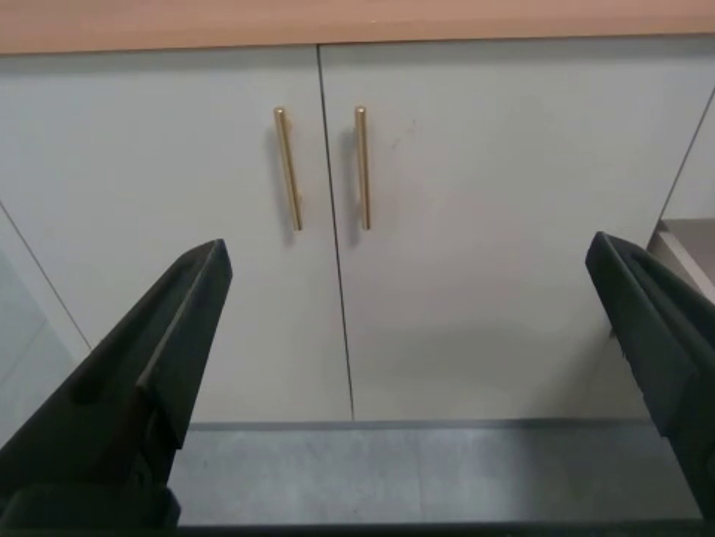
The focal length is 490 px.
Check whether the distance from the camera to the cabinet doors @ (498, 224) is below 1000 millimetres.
Yes
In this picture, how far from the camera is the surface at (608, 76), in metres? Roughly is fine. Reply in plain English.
Along the camera's viewing axis, the surface at (608, 76) is 0.46 metres out.
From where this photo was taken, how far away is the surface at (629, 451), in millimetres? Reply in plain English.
Relative to the camera, the surface at (629, 451) sits at a depth of 906 millimetres.
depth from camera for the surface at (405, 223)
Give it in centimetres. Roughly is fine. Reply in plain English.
Measured from the camera, the surface at (405, 223) is 58 centimetres away.
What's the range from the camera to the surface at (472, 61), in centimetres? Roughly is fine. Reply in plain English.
The depth of the surface at (472, 61) is 46 centimetres.
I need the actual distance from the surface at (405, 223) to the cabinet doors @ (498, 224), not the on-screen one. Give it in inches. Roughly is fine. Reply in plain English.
The vector from the surface at (405, 223) to the cabinet doors @ (498, 224) has a length of 4 inches.
